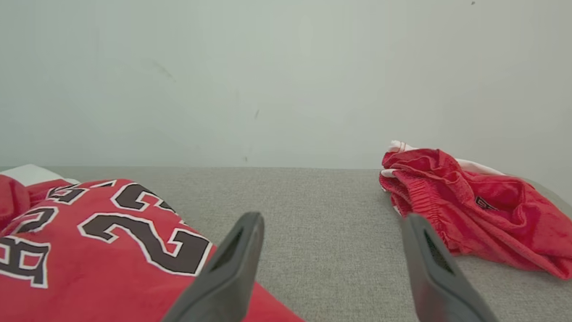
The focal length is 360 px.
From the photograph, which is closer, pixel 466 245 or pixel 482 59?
pixel 466 245

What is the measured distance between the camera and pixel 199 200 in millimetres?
368

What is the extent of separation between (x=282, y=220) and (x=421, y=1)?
45.6cm

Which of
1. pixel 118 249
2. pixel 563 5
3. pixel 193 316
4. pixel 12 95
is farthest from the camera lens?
pixel 12 95

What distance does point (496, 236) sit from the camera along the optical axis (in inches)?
9.81

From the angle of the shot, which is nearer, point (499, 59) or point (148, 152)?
point (499, 59)

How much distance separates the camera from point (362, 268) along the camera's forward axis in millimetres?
263

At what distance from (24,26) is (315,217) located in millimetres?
637

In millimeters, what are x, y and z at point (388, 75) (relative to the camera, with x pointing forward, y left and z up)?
(623, -182, 151)

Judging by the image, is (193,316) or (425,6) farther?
(425,6)

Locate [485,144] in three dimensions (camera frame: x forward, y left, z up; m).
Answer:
(0.654, -0.388, 0.032)

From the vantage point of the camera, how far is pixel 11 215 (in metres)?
0.266

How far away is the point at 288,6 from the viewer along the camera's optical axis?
0.597 m

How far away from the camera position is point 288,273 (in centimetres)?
26.2

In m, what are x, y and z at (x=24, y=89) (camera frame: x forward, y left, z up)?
(0.706, 0.471, 0.128)

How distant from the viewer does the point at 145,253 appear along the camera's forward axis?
0.235 m

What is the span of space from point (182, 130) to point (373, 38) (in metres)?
0.391

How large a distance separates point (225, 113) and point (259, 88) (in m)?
0.081

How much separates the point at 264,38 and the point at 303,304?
0.494 meters

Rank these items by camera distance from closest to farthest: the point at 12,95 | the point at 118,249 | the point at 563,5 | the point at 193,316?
1. the point at 193,316
2. the point at 118,249
3. the point at 563,5
4. the point at 12,95

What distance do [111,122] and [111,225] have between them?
521mm

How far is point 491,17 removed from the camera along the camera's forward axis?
0.560 meters

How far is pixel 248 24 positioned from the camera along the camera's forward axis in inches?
24.28
